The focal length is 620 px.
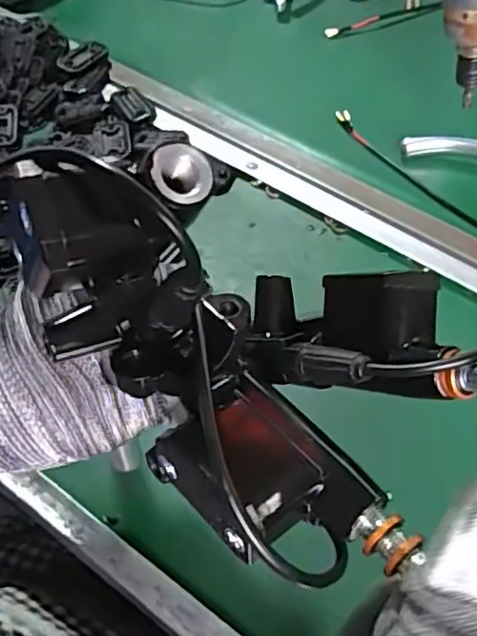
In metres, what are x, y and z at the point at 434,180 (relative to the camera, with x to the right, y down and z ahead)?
(0.150, -0.104, 0.462)

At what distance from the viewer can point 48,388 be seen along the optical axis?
237 millimetres

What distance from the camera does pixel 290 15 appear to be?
1.880ft

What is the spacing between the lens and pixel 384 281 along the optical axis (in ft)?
0.659

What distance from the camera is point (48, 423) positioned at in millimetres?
241

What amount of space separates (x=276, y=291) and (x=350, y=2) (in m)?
0.458

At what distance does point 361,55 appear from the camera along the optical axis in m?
0.542

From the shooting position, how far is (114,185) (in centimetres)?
15.8

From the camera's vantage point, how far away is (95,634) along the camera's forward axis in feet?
1.228

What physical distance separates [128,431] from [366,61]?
0.421 m

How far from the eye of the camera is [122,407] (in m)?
0.247

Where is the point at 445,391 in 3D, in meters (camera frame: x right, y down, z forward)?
(0.065, 0.023, 0.186)

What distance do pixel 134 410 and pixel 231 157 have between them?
0.281 metres

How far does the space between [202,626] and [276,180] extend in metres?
0.305

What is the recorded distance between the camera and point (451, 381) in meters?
0.184

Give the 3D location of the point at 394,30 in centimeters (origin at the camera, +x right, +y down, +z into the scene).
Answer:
(13.9, -25.4, 54.6)
